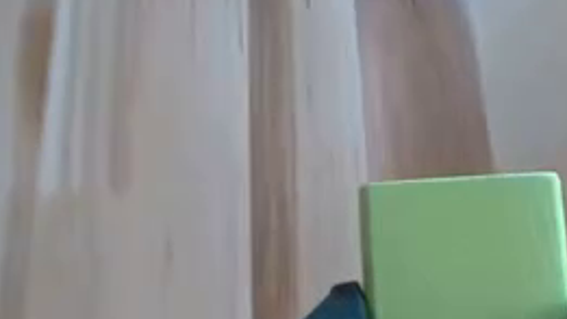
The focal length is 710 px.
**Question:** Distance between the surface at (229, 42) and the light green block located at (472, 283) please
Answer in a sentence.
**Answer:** From the surface at (229, 42) to the light green block located at (472, 283) it is 21.8 cm.

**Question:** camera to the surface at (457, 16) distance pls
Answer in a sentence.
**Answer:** The photo places the surface at (457, 16) at a depth of 26.9 cm.

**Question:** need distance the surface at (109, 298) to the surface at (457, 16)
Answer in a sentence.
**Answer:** The straight-line distance between the surface at (109, 298) and the surface at (457, 16) is 16.8 cm.

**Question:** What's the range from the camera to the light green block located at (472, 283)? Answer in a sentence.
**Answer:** The photo places the light green block located at (472, 283) at a depth of 9.5 cm.

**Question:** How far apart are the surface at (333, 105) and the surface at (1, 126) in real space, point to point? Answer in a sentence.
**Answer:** The distance of the surface at (333, 105) from the surface at (1, 126) is about 14.3 cm.

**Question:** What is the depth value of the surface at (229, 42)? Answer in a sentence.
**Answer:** The depth at the surface at (229, 42) is 29.8 cm.

